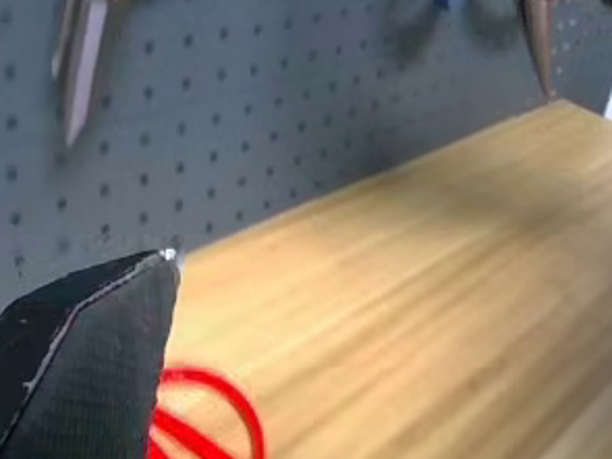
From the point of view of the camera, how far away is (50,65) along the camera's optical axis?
36.8 cm

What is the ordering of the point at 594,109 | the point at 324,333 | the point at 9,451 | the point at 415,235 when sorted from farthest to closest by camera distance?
the point at 594,109, the point at 415,235, the point at 324,333, the point at 9,451

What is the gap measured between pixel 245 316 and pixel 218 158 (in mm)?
94

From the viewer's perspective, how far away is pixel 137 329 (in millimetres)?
93

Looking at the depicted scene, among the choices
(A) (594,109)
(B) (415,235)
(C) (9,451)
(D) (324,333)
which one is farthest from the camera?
(A) (594,109)

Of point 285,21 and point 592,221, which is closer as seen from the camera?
point 285,21

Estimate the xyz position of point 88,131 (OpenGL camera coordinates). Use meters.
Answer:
(-0.103, 0.047, -0.402)

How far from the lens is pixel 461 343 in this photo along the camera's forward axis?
448 millimetres

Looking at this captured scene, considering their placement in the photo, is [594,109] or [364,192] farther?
[594,109]

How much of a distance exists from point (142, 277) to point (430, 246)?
445mm

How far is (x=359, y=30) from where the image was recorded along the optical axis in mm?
514

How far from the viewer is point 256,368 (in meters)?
0.416

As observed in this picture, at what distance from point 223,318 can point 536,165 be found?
1.070 ft

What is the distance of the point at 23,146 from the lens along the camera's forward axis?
0.380m

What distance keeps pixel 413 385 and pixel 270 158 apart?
0.572 ft

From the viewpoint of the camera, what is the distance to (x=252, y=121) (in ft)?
1.590

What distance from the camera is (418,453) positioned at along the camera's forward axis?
1.238 feet

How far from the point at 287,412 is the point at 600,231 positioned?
0.295 metres

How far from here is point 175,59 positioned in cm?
42.0

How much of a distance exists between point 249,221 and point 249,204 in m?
0.012

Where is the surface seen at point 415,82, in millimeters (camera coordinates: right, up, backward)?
(80, 107, -591)

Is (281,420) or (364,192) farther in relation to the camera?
(364,192)

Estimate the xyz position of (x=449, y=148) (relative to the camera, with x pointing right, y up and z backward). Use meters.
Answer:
(0.117, 0.065, -0.658)
